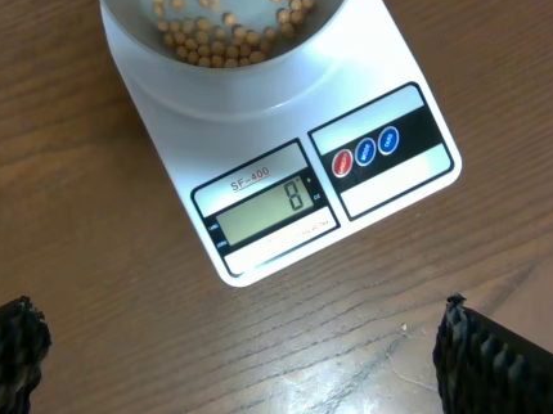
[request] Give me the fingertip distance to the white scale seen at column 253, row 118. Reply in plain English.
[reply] 0.152 metres, roughly.
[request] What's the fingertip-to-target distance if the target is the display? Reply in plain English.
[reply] It measures 0.139 metres.
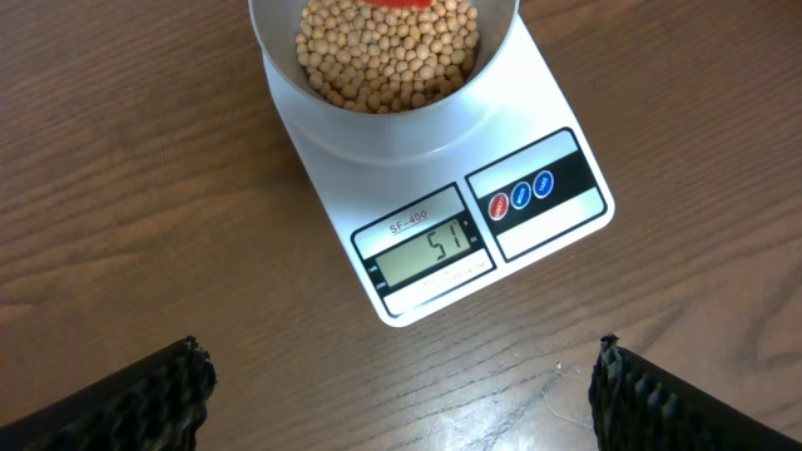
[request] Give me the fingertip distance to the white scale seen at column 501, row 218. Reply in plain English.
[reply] 0.153 metres, roughly.
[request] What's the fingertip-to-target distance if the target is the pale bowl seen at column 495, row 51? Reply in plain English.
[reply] It measures 0.144 metres.
